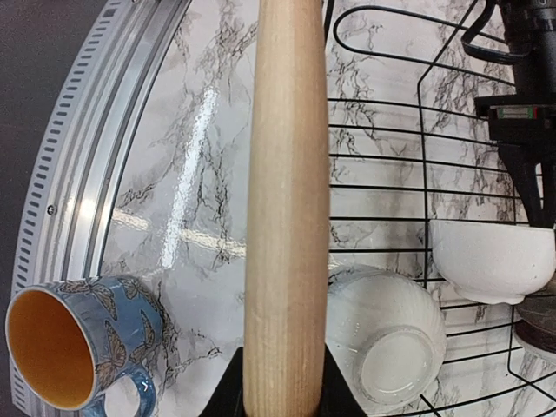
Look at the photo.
> Checking: how far is the spot at pixel column 207, row 96 from my camera right now? (in centimeters) Reply in plain English.
Seen from the camera, the spot at pixel column 207, row 96 lies at a depth of 27.4 cm.
> Pick the nearer of the spot at pixel column 128, row 215 and the spot at pixel column 323, row 177. Reply in plain English.
Of the spot at pixel column 128, row 215 and the spot at pixel column 323, row 177, the one in front from the camera's view is the spot at pixel column 323, row 177.
> Guess how far the spot at pixel column 254, row 12 is from the lens. (in centimeters) Reply in plain English.
From the viewpoint of this photo, the spot at pixel column 254, row 12 is 28.8 cm away.
> Measure the spot at pixel column 207, row 96 to the spot at pixel column 254, row 12, straight line. (in centimeters) Reply in plain English.
Measured point to point, the spot at pixel column 207, row 96 and the spot at pixel column 254, row 12 are 12.0 cm apart.
> Tell me the distance between the spot at pixel column 75, row 135 and the spot at pixel column 128, row 215. (in centimeters) Reply in plain English.
The spot at pixel column 75, row 135 and the spot at pixel column 128, row 215 are 11.8 cm apart.
